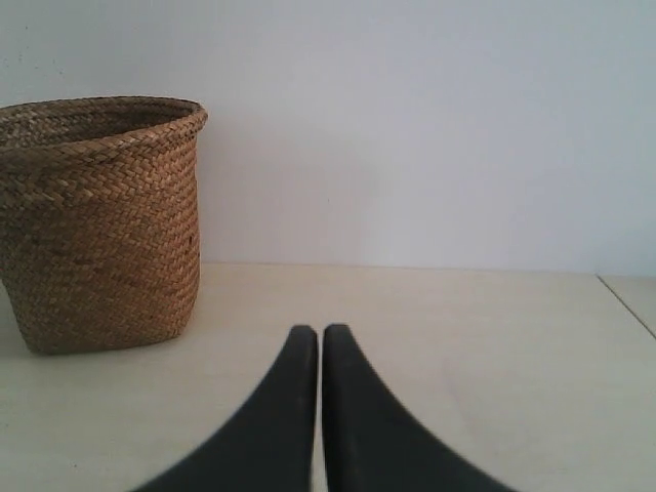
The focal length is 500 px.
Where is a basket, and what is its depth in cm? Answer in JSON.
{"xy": [103, 246], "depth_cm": 47.0}
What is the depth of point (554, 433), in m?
0.444
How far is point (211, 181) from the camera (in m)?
0.677
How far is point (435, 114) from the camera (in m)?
0.626
